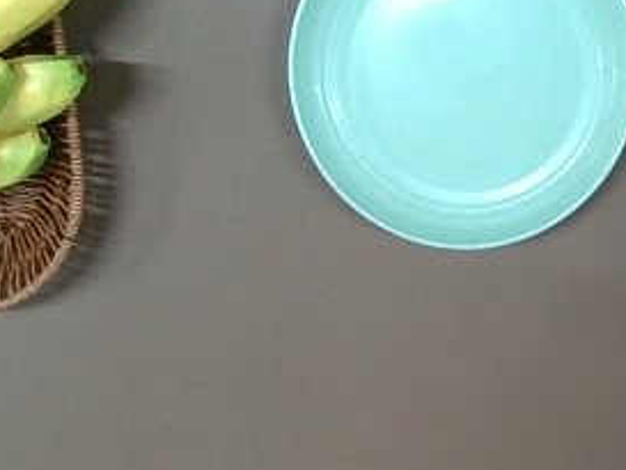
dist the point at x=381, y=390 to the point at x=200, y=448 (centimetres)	14
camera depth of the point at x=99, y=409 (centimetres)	65
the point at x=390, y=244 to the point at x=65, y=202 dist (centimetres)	20
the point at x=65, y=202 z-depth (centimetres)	58
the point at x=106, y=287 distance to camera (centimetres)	62
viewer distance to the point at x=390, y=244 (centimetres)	56
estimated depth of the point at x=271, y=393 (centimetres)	61
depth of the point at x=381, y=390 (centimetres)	59
